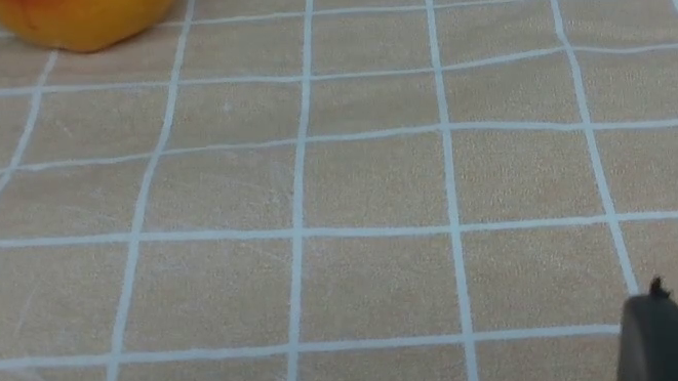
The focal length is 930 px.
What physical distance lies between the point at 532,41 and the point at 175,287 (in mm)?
160

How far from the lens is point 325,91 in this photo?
0.337 m

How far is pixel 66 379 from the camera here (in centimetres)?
26.6

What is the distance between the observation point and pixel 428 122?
1.047 ft

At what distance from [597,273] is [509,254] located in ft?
0.086

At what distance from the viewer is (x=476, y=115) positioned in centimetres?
31.9

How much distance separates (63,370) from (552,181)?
15.7 centimetres

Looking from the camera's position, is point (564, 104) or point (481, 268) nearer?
point (481, 268)

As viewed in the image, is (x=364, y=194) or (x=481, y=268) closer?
(x=481, y=268)

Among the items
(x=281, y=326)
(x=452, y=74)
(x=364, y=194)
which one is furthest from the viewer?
(x=452, y=74)

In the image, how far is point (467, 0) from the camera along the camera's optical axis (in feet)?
1.209

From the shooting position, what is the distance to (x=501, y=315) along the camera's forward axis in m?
0.265

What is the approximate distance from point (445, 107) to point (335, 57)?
52 millimetres

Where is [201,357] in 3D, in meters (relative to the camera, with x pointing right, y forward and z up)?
(-0.038, 0.266, -0.047)

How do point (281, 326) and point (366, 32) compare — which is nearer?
point (281, 326)

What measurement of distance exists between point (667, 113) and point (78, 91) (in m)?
0.212

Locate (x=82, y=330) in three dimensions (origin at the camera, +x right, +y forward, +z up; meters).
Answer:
(-0.073, 0.276, -0.040)

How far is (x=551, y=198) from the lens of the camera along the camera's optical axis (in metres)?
0.291

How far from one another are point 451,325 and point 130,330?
9.2 cm

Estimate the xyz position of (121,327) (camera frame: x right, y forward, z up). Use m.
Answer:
(-0.062, 0.275, -0.039)

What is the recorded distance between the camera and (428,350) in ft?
0.855

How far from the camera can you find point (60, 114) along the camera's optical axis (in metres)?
0.342

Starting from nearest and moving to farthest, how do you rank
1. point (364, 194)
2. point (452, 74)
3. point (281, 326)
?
point (281, 326) → point (364, 194) → point (452, 74)
